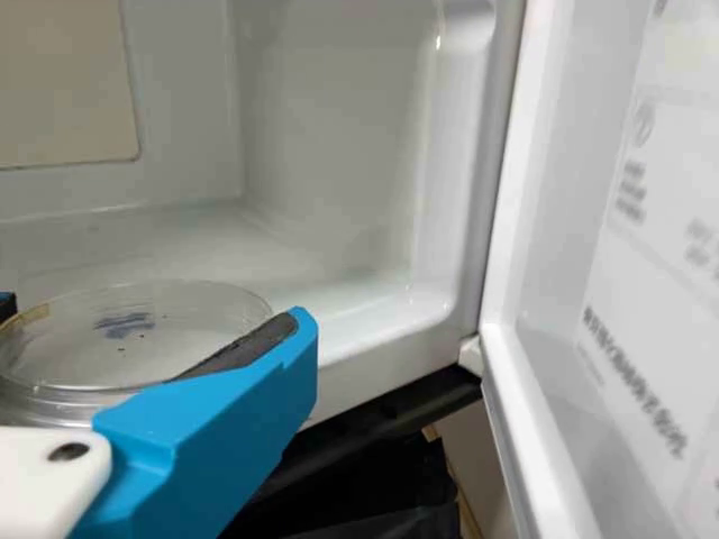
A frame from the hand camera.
is point (290, 119) closer than 200mm to the camera
[a] No
[b] Yes
=> a
What's the spatial distance between point (539, 67) and point (348, 268)?
[a] 313mm
[b] 155mm
[c] 444mm
[d] 221mm
=> b
What distance is point (409, 136) from the camera at?
[a] 255mm
[b] 141mm
[c] 834mm
[d] 461mm
=> a
Is point (348, 268) less than 420mm away from where the picture was taken?
[a] Yes
[b] No
=> a
Identify whichever of point (194, 75) and point (456, 57) lies farther from the camera.
[a] point (194, 75)
[b] point (456, 57)
=> a
does the camera sit more than 700mm from point (1, 190)
[a] Yes
[b] No
=> b
I want to know how far point (194, 75) is from point (456, 57).
[a] 232mm
[b] 344mm
=> a
